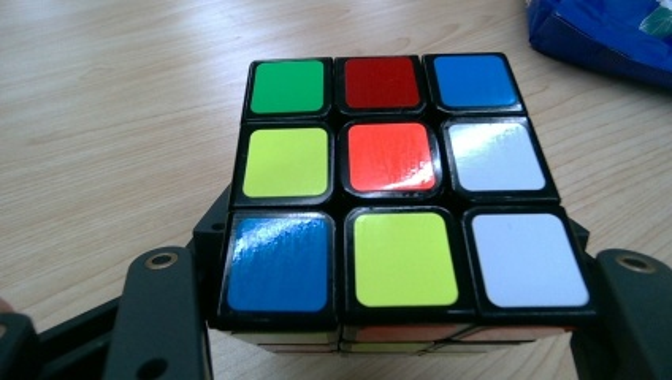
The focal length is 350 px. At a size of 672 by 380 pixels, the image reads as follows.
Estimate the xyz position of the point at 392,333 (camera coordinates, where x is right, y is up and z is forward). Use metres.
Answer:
(0.011, -0.027, 0.066)

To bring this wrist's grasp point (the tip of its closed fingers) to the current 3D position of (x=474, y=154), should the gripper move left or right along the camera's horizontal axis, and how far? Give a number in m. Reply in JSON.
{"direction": "right", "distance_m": 0.021}

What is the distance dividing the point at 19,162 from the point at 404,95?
0.211m

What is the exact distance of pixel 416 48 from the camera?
259 millimetres

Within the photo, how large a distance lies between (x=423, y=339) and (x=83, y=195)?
17.7cm

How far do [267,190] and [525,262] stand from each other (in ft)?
0.172

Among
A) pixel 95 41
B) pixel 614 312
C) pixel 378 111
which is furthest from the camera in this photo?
pixel 95 41

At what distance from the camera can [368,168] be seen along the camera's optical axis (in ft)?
0.245

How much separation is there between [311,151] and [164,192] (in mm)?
125

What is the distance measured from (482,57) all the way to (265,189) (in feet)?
0.215

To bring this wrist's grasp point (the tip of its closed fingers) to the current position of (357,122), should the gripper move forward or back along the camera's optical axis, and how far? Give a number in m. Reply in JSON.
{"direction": "back", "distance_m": 0.031}

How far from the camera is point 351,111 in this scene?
0.082 meters

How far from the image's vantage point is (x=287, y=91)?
8.6 cm

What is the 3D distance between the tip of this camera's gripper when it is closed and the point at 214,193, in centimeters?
9.2

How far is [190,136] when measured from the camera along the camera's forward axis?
197 millimetres

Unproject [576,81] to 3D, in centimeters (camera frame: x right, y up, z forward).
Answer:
(16.5, 7.4, 23.4)

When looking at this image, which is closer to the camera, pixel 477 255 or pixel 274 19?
pixel 477 255

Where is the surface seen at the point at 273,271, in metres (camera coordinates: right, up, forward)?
(-0.012, -0.015, 0.064)

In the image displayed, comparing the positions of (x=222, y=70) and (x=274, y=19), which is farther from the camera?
(x=274, y=19)

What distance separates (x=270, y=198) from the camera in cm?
7.2

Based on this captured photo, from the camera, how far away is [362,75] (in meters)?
0.088

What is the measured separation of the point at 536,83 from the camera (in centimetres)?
23.2

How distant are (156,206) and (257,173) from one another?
116 mm

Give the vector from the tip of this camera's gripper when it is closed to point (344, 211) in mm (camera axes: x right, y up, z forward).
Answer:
(-8, -3, -37)

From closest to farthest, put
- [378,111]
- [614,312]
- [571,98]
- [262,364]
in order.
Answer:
[614,312] → [378,111] → [262,364] → [571,98]

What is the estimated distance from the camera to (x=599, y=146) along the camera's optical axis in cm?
19.5

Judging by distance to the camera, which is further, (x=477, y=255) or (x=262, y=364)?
(x=262, y=364)
